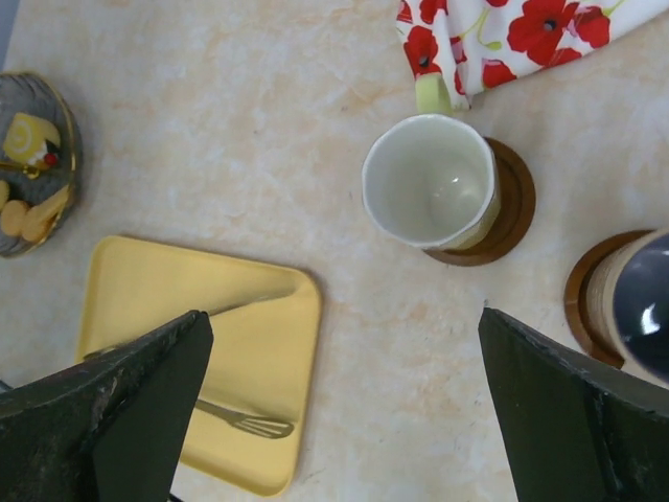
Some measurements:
### closer one? pixel x=238, y=370 / pixel x=433, y=300
pixel x=433, y=300

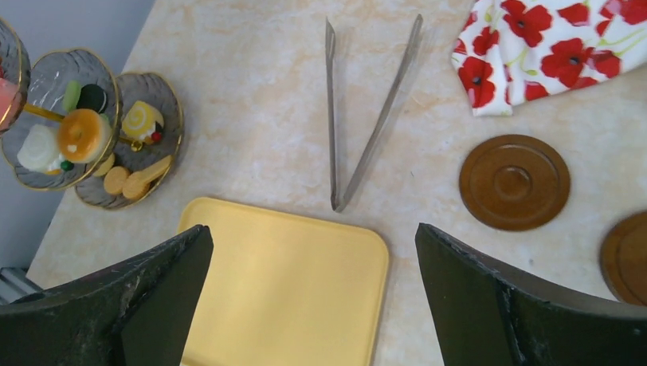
### closer one? pixel x=94, y=333 / pixel x=459, y=343
pixel x=94, y=333

